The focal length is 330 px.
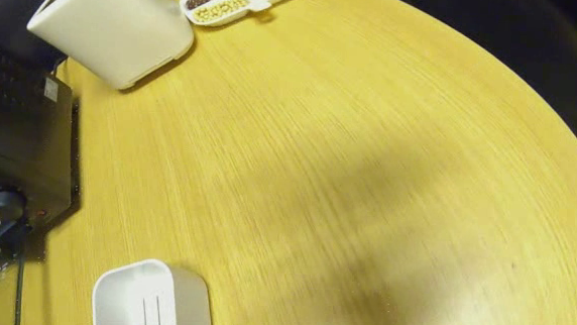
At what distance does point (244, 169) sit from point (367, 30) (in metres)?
0.196

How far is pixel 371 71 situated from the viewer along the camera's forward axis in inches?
10.28

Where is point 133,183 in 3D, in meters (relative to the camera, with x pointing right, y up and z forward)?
(-0.143, -0.019, 0.285)

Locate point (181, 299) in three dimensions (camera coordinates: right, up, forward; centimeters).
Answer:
(-6.0, -9.1, 16.8)

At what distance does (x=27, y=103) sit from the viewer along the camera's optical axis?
0.958 feet

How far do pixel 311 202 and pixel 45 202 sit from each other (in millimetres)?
249

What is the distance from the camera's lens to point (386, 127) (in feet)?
0.762

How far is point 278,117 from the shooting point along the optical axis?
10.48 inches

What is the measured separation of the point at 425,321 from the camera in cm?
16.2

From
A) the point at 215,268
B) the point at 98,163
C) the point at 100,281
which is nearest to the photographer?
the point at 100,281

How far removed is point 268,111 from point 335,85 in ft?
0.202

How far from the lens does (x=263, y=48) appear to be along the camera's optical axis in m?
0.315

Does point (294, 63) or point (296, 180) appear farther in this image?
point (294, 63)

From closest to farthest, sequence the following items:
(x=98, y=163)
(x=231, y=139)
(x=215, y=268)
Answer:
(x=215, y=268)
(x=231, y=139)
(x=98, y=163)

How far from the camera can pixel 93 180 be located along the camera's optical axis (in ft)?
1.017

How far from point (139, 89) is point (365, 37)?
25.7cm

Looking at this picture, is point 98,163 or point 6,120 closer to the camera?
point 6,120

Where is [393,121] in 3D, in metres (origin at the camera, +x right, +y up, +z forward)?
(0.079, 0.037, 0.233)

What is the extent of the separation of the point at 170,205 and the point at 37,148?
0.166m

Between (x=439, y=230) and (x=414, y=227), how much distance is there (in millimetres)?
17

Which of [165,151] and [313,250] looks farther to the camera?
[165,151]

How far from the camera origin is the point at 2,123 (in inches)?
9.35

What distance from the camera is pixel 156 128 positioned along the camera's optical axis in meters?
0.310
